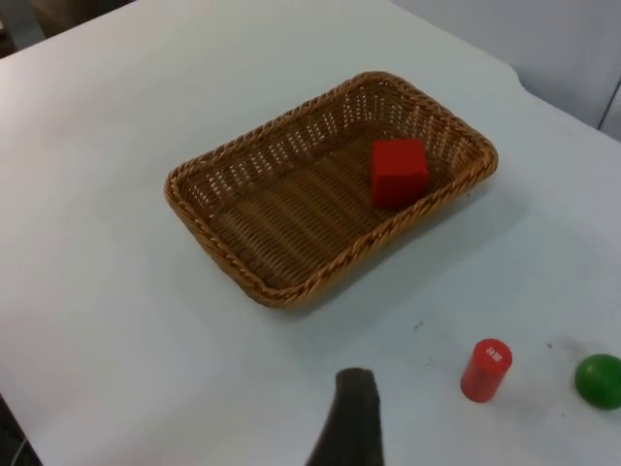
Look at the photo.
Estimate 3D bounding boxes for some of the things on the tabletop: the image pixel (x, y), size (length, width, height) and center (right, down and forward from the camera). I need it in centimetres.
red cylinder: [491, 359]; [2.9, 2.7, 6.1]; [13.7, 11.4, 47.1] cm

